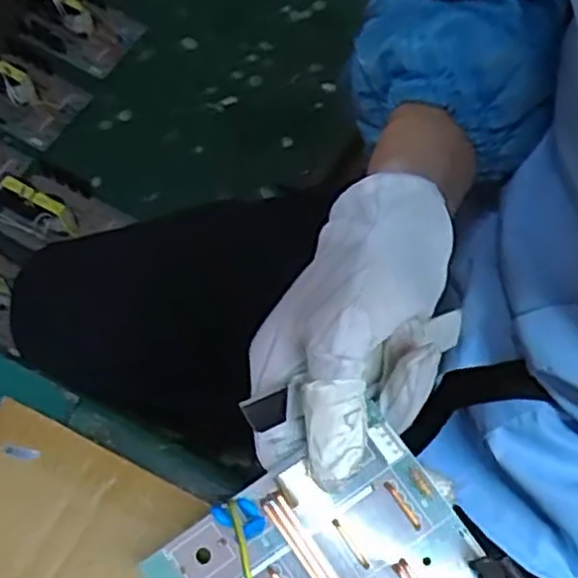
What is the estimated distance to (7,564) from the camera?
0.299 metres

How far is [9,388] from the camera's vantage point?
1.145ft

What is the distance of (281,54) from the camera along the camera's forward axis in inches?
42.94

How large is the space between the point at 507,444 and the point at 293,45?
838mm

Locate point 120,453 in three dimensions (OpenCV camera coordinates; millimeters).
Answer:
(-77, 75, 327)

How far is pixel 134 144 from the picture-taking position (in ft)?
3.398

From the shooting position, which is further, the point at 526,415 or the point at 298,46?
the point at 298,46

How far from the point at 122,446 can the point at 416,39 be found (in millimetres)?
233

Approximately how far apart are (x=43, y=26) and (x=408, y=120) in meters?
0.907

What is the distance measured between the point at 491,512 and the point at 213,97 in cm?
79.4

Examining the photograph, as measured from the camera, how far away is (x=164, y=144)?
3.409ft

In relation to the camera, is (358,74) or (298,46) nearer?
(358,74)

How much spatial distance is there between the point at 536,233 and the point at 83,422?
0.241 m

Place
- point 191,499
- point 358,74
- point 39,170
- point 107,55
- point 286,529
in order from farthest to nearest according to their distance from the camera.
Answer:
point 107,55
point 39,170
point 358,74
point 191,499
point 286,529

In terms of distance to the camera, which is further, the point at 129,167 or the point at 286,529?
the point at 129,167

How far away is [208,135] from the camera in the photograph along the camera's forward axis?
103.4 cm

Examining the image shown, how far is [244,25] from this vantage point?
111.6 cm

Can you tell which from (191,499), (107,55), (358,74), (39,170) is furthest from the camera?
(107,55)

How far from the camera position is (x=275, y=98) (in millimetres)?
1051

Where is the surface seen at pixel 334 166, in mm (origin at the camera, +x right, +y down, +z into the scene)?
(63, -169, 1045)

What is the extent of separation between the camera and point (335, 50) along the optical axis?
3.563ft

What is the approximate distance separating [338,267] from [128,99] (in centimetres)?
87.1

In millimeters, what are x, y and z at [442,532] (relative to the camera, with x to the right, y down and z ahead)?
(59, 94, 275)
